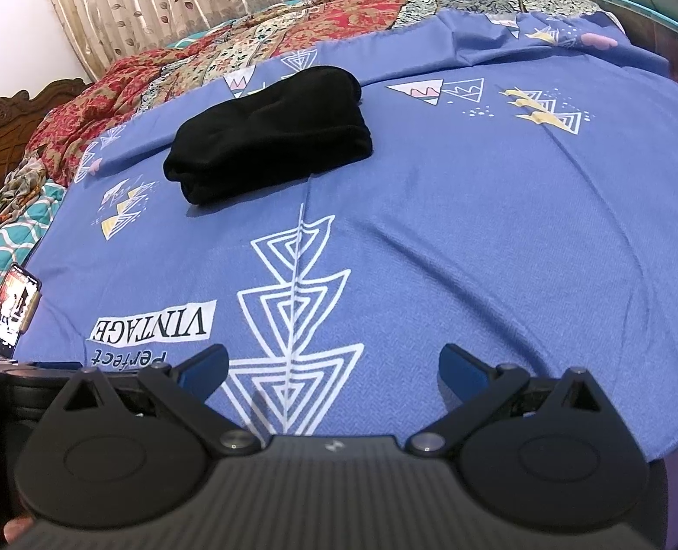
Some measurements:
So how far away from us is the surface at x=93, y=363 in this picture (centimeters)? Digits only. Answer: 23.1
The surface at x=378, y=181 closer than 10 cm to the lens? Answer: No.
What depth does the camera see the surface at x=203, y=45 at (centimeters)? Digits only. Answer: 89.8
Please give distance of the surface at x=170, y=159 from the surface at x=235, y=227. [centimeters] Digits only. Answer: 11.2
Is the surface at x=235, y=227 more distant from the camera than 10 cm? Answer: Yes.
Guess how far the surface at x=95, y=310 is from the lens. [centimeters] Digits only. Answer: 28.8
